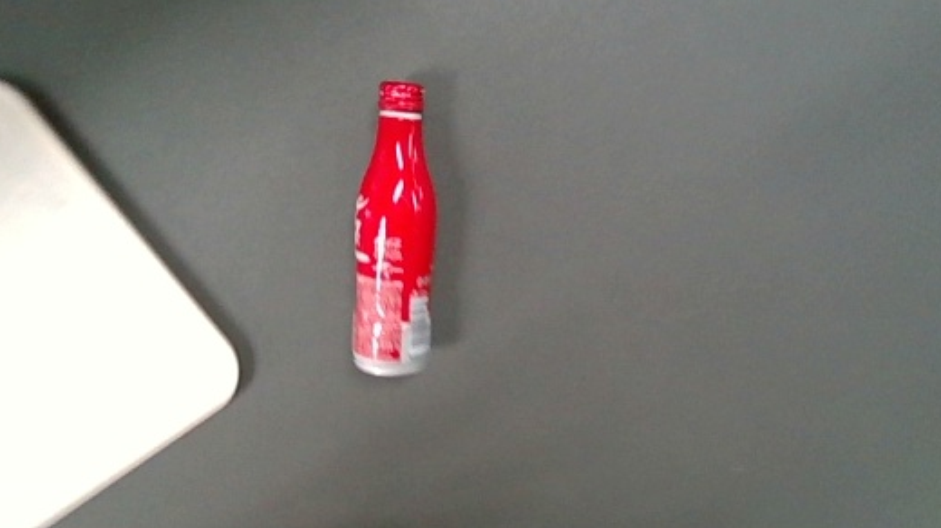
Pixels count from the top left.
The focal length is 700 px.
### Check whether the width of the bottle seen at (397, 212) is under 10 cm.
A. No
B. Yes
B

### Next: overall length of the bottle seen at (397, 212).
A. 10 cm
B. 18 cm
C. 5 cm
B

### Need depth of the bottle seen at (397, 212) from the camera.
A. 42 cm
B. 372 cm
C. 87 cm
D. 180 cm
A

